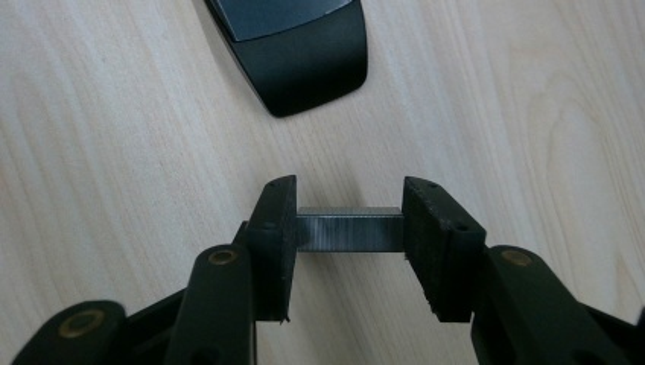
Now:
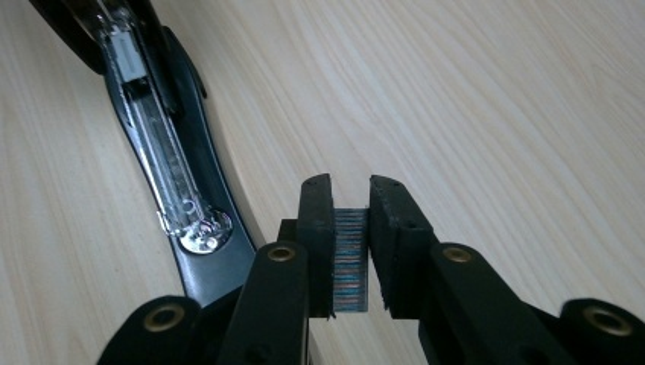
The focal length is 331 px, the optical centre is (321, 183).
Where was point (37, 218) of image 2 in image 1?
out of view
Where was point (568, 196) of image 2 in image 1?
out of view
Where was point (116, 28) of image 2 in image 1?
out of view
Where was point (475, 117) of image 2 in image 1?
out of view
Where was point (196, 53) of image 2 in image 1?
out of view
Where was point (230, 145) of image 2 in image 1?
out of view
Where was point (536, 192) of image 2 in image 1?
out of view
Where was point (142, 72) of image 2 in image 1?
out of view
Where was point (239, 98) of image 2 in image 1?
out of view
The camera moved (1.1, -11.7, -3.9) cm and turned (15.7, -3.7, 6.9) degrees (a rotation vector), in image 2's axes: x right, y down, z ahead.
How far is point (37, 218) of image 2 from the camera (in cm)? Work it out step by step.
Match in image 1: out of view, so can't triangulate
Depth by eye ≈ 18.8 cm
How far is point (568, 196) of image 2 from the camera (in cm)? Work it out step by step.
Match in image 1: out of view, so can't triangulate
Depth by eye ≈ 20.2 cm
